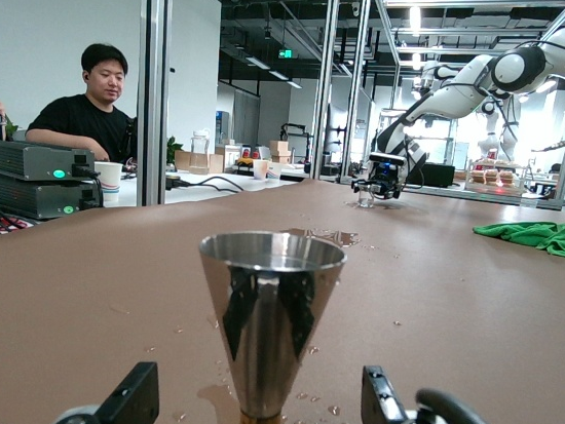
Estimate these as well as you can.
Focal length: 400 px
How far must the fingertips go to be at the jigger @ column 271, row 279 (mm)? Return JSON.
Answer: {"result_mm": 77}
